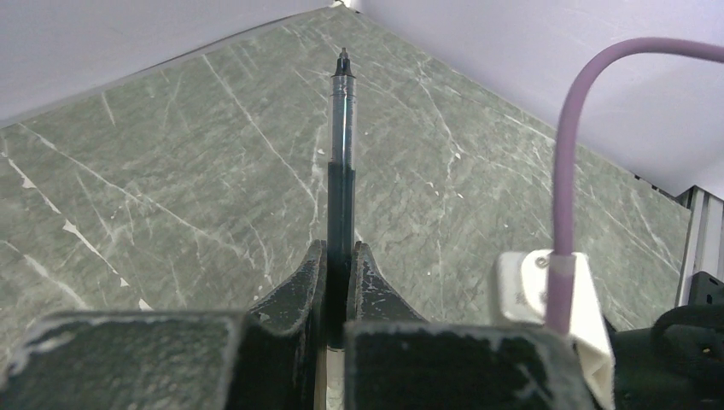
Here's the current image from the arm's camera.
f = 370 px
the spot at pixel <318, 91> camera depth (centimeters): 55
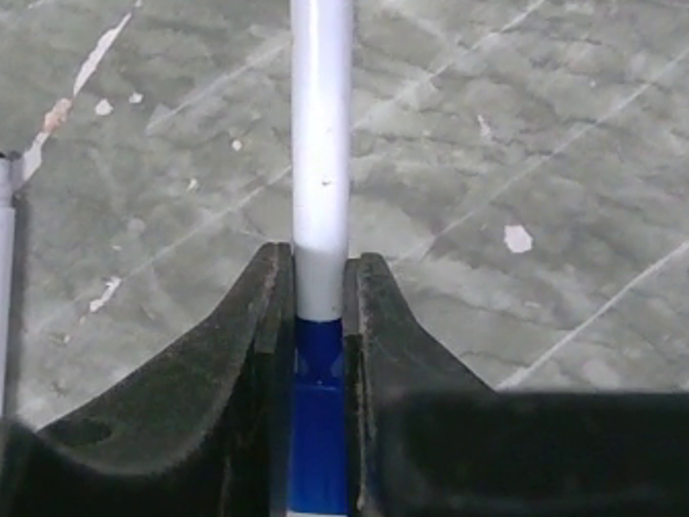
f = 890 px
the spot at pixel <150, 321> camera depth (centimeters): 23
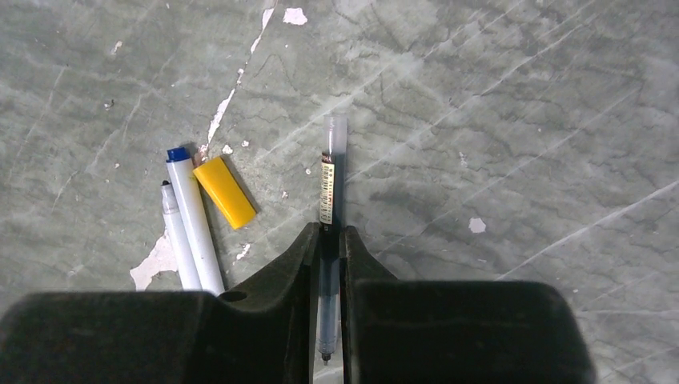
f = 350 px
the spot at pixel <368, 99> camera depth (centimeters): 14
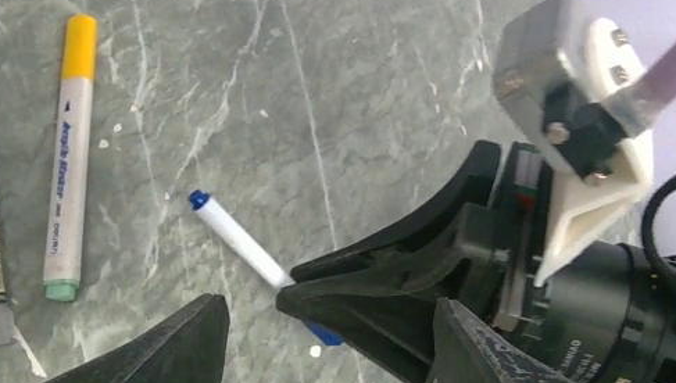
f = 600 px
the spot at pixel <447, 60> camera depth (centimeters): 47
